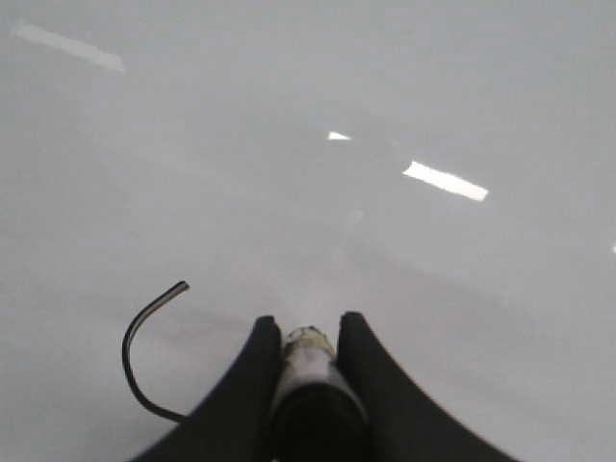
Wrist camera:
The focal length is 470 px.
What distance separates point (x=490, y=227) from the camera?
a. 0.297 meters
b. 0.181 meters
b.
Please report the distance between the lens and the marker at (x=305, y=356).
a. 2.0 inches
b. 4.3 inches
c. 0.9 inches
b.
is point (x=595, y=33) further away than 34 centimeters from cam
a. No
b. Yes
a.
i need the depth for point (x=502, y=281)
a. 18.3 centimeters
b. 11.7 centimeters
a.
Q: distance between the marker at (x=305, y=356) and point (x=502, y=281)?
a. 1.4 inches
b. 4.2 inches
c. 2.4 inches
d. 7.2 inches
b.
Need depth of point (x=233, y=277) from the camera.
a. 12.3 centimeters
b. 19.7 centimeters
b.
